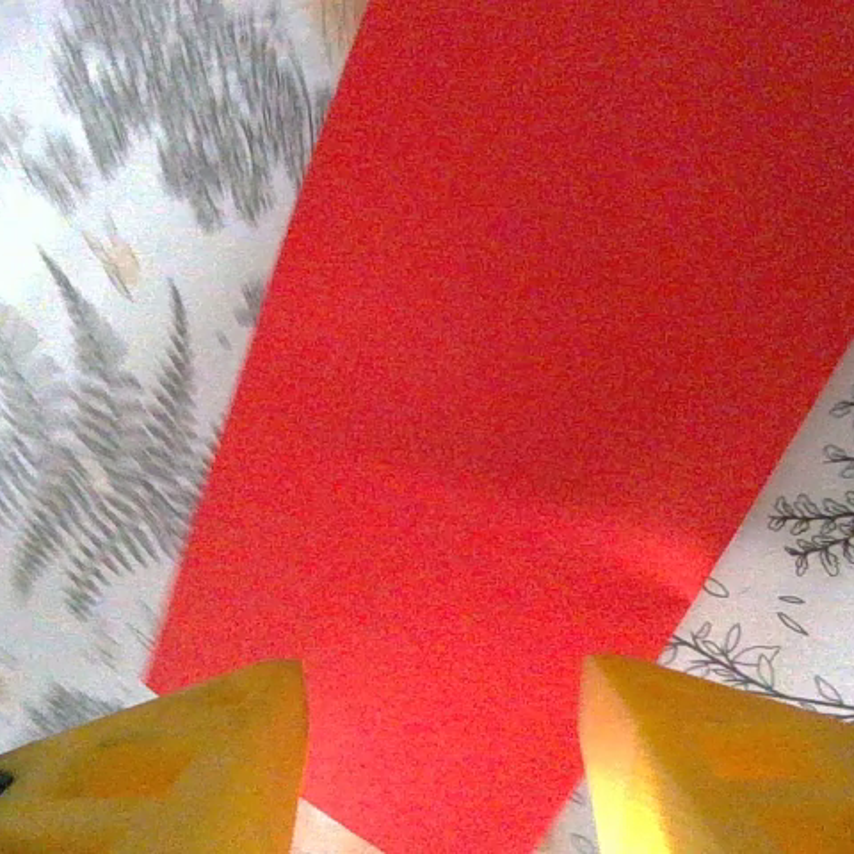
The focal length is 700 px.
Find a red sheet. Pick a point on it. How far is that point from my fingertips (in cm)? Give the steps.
Where the fingertips would meet: at (444, 691), depth ≈ 9.3 cm
Red sheet: at (598, 232), depth ≈ 12.3 cm
Forward = object depth - fingertip depth = 12.3 - 9.3 = 3.0 cm
Right of the fingertips ≈ 2.8 cm
Down from the fingertips ≈ -7.0 cm
Distance = √(forward² + right² + down²) = √(3.0² + 2.8² + (-7.0)²) = 8.1 cm
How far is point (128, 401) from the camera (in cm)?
17.4
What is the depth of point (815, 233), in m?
0.111
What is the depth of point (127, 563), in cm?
18.4
